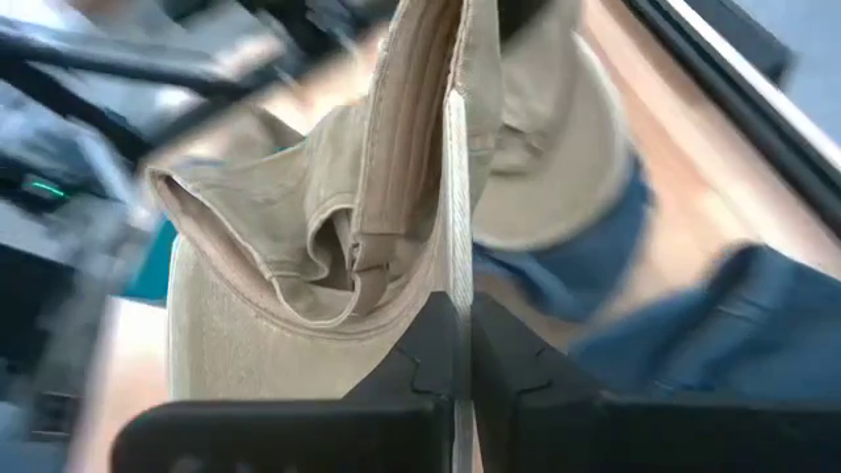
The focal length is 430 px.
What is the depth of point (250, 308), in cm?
19.4
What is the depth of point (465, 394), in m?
0.090
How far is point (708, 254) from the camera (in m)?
0.301
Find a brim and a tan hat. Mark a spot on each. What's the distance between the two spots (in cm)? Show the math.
Brim: pixel (539, 205), depth ≈ 34.5 cm
Tan hat: pixel (561, 159), depth ≈ 34.0 cm
Gap across the image ≈ 4.0 cm
Depth gap = 34.5 - 34.0 = 0.5 cm
Straight-line distance = √(gap across the image² + depth gap²) = √(4.0² + 0.5²) = 4.0 cm
